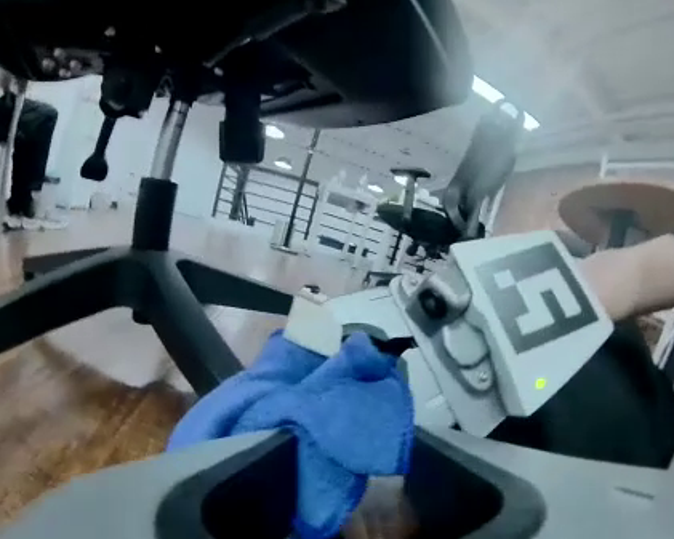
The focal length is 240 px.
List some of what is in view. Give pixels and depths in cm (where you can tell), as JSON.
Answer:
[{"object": "cloth", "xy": [314, 407], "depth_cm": 9.8}, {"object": "chair leg", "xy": [16, 328]}]

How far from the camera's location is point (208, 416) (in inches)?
3.97

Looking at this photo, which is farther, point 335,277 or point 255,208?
point 255,208

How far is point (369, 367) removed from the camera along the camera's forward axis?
0.109m

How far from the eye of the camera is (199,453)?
4.2cm

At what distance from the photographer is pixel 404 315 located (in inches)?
5.64

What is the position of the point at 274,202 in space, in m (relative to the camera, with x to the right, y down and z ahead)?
(-0.893, -0.977, 3.467)

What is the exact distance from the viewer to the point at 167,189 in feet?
0.805

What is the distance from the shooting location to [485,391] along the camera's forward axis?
0.115m

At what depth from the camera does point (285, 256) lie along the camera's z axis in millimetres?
1737

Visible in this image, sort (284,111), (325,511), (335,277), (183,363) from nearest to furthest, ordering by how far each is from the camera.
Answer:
(325,511) < (183,363) < (284,111) < (335,277)

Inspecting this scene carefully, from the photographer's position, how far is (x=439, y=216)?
1067 millimetres

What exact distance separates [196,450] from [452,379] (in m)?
0.129

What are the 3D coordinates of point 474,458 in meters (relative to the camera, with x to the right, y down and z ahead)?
(0.032, 0.042, 0.040)

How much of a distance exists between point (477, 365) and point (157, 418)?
0.318 meters

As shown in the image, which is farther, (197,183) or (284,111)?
(197,183)

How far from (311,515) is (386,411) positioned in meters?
0.065

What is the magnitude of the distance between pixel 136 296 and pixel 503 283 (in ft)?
1.070
